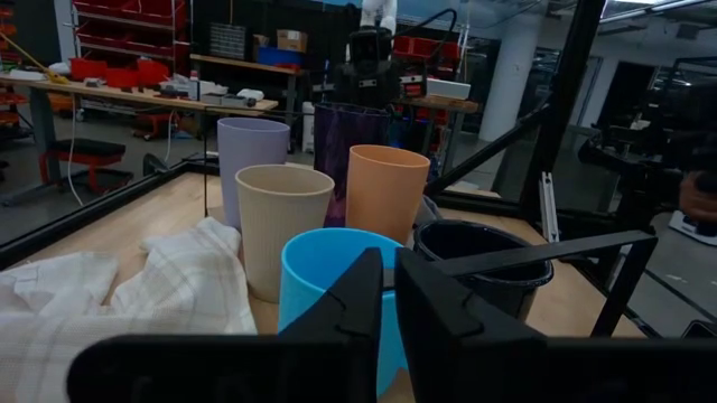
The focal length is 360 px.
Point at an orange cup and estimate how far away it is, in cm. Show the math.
Position in the image: (387, 168)
Opposite edges: (348, 182), (420, 201)
Size in the image = √((420 − 348)² + (201 − 182)²) = 74 px
True size ≈ 7.0 cm
Depth = focal length × true size ÷ size in the image = 360 × 7.0 ÷ 74 = 34.1 cm
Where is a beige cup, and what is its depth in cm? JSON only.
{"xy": [292, 212], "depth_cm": 28.5}
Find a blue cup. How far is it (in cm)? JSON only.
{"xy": [322, 251], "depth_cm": 26.2}
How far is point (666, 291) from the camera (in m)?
2.544
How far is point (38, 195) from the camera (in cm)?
255.6
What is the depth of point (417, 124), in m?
3.511
